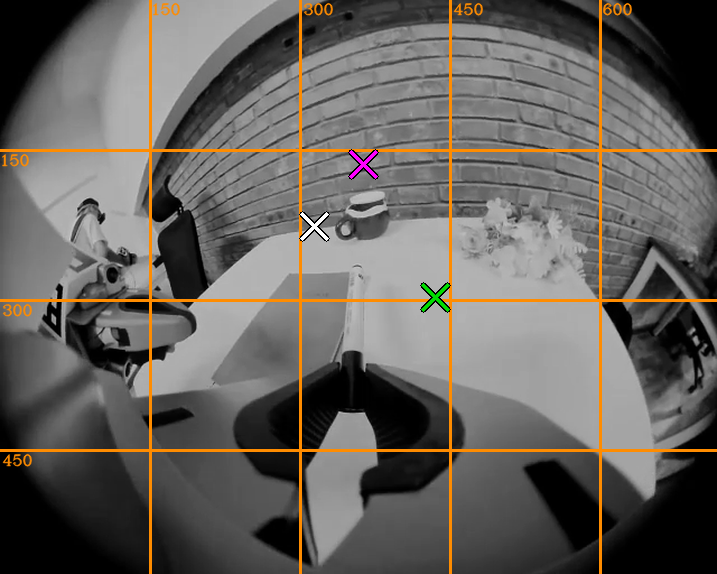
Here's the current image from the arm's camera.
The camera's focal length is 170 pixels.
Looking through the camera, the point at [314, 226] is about 645 mm away.
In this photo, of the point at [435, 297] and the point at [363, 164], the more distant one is the point at [363, 164].
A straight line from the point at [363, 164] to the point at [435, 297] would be 454 mm long.
